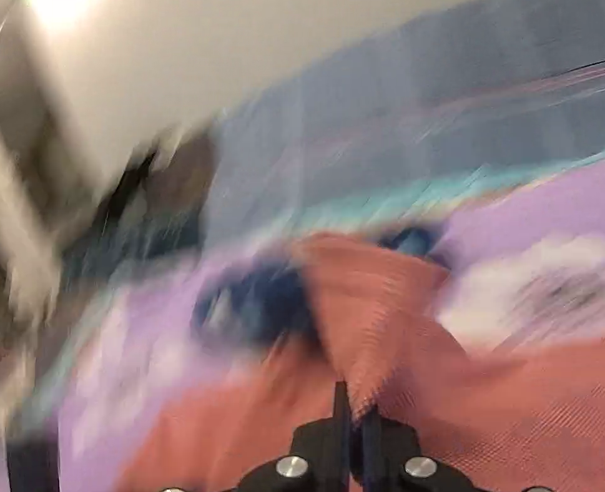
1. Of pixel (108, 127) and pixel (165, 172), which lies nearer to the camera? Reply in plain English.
Looking at pixel (108, 127) and pixel (165, 172), the camera sits closer to pixel (165, 172).
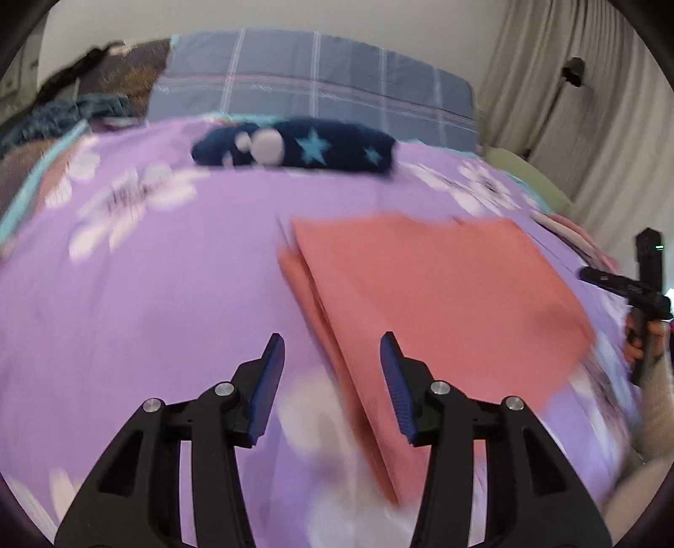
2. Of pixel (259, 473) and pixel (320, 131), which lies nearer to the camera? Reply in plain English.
Looking at pixel (259, 473) and pixel (320, 131), the camera sits closer to pixel (259, 473).
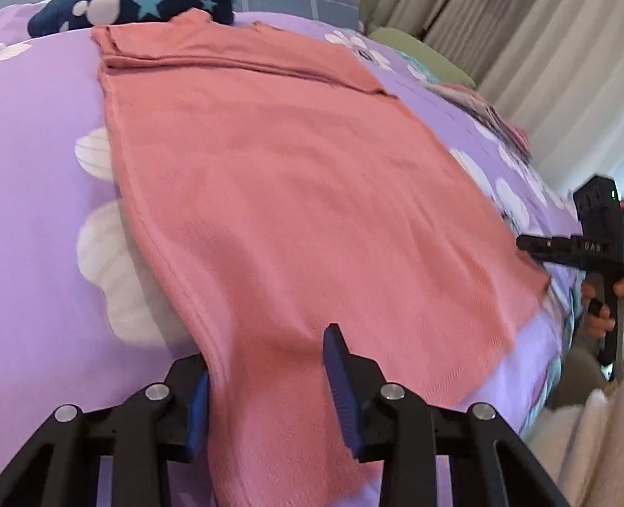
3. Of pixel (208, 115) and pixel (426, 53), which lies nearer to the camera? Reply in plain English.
Looking at pixel (208, 115) and pixel (426, 53), the camera sits closer to pixel (208, 115).
